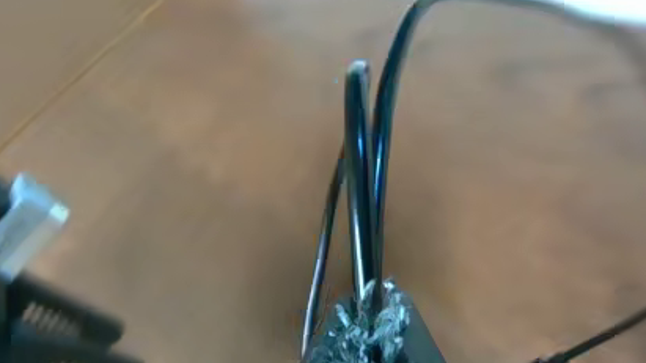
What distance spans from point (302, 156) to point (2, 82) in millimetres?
596

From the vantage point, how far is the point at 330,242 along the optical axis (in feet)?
1.568

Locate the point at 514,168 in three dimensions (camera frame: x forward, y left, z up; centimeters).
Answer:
(43.3, -16.7, 1.1)

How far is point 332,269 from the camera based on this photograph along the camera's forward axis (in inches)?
18.06

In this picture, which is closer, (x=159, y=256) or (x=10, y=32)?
(x=159, y=256)

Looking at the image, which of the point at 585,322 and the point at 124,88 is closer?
the point at 585,322

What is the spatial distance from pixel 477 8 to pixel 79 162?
60.0cm

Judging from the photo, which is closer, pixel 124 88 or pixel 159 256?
pixel 159 256

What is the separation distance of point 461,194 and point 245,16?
1.759 feet

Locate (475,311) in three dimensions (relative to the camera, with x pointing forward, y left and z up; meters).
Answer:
(0.378, -0.115, -0.098)

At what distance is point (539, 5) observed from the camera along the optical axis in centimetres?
52.8

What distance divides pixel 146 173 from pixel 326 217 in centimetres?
30.1

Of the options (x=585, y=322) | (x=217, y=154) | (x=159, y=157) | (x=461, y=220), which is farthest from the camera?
(x=159, y=157)

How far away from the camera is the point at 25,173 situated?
2.722 ft

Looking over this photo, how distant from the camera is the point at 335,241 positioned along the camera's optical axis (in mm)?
476

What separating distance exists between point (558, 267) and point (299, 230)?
0.240 metres

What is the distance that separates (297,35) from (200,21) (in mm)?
253

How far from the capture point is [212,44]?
817 millimetres

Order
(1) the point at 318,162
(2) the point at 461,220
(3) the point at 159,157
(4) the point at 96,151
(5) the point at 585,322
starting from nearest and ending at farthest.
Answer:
(5) the point at 585,322, (2) the point at 461,220, (1) the point at 318,162, (3) the point at 159,157, (4) the point at 96,151

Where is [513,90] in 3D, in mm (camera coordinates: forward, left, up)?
(485, -187, 89)

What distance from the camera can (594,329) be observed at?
33.3cm

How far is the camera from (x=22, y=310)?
299 millimetres

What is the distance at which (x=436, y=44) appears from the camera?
0.576m
